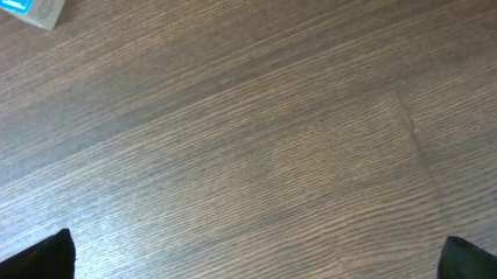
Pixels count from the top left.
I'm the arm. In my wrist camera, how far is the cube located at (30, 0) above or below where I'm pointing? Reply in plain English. Go 0.032 m up.
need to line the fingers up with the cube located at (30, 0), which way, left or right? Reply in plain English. Left.
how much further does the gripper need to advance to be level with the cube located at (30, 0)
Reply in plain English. Still 0.223 m.
